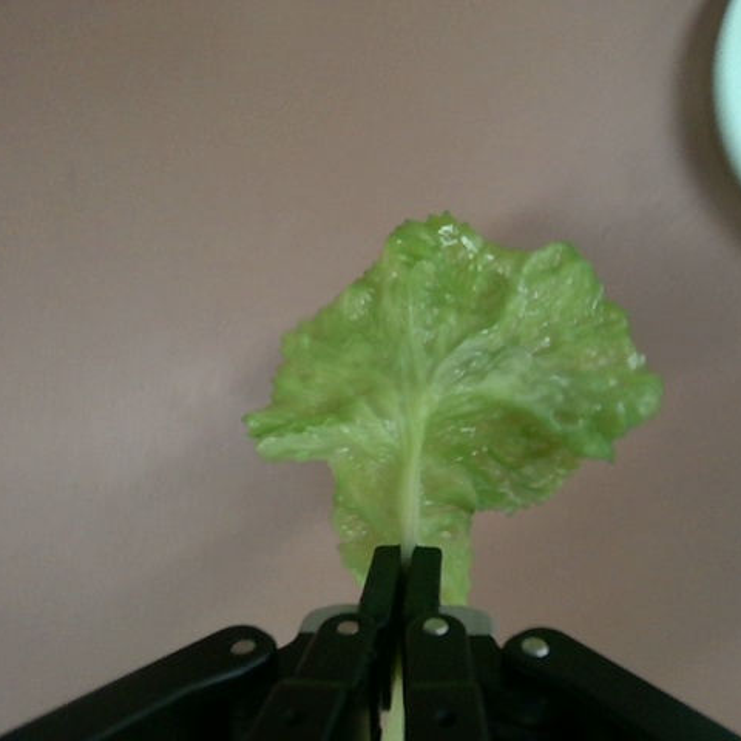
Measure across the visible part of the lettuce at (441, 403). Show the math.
Real span ≈ 12.8 cm
Edge pixels: (334, 509), (585, 262)
Span in the image = sqrt((585 - 334)^2 + (509 - 262)^2) = 352 px
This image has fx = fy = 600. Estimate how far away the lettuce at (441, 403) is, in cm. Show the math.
Depth = focal length * real span / span in the image = 600 * 12.8 / 352 = 21.8 cm
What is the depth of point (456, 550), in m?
0.220
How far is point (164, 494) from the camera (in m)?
0.342
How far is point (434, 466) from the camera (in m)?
0.216
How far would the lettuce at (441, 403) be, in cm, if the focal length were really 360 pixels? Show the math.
Depth = focal length * real span / span in the image = 360 * 12.8 / 352 = 13.1 cm
